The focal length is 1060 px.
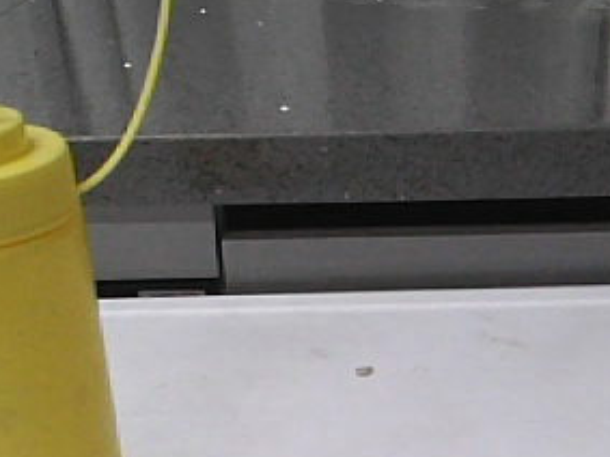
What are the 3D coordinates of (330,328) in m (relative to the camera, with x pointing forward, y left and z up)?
(0.564, -0.014, -0.054)

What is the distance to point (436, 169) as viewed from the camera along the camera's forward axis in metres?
0.57

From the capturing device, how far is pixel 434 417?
1.572ft

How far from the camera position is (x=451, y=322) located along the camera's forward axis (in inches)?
22.11

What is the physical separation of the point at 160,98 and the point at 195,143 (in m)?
0.08

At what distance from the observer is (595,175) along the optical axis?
562mm

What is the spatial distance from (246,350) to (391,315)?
0.272 ft

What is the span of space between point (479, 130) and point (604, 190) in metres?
0.07

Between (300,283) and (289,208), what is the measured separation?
4.4 cm

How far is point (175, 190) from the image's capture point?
0.58 m

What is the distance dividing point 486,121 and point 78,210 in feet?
0.96

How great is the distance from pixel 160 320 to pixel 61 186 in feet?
0.87

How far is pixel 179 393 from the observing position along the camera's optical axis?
510 millimetres

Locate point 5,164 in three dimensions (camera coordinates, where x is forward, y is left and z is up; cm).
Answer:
(31.6, 8.7, 1.8)

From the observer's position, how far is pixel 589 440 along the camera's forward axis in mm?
453

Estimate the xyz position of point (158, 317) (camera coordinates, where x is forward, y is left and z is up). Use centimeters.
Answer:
(58.6, 8.1, -4.9)

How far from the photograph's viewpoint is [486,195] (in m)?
0.57

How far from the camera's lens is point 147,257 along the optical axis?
2.023 ft
